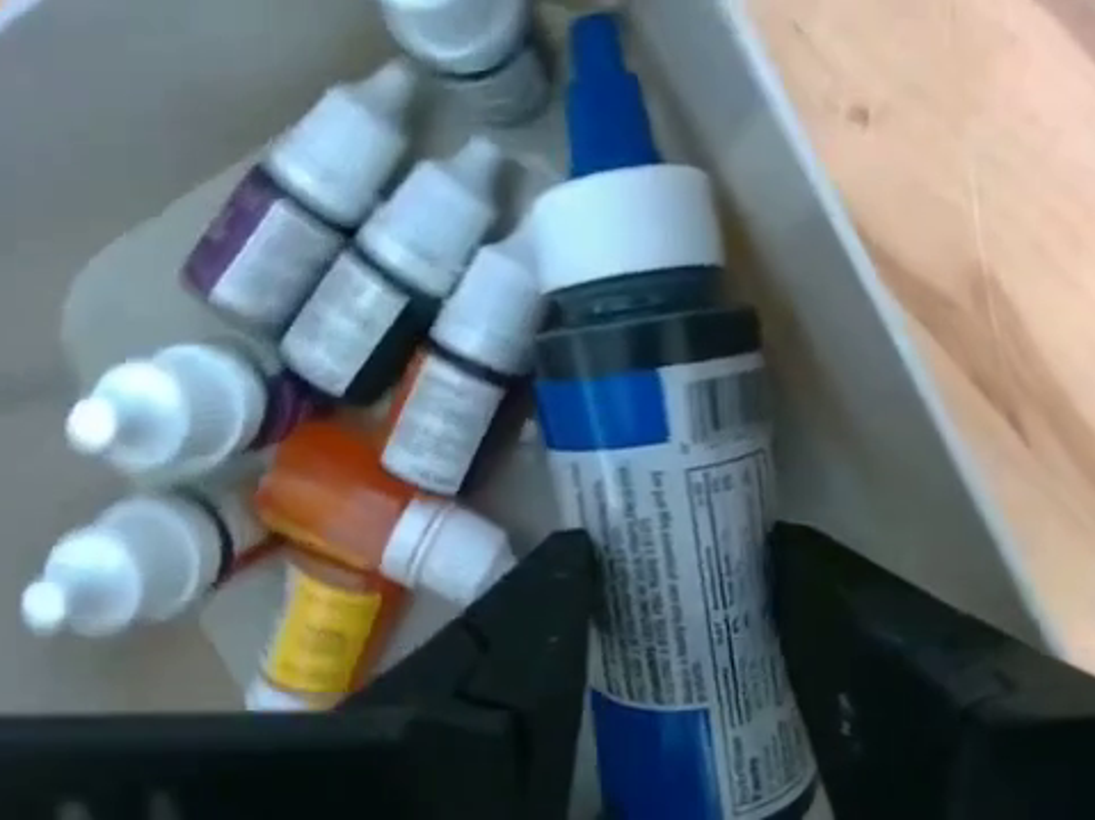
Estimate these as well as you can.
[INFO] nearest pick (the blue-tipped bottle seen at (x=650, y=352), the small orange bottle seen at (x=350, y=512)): The blue-tipped bottle
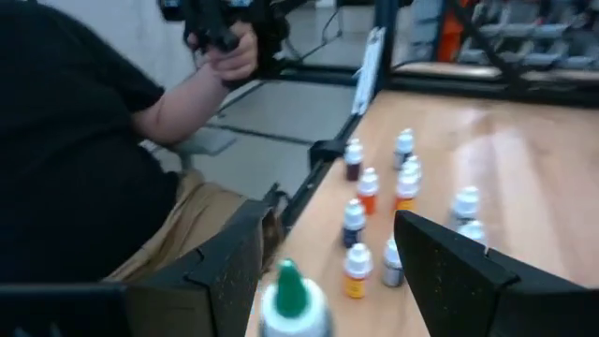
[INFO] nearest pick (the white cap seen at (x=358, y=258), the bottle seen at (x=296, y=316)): The bottle
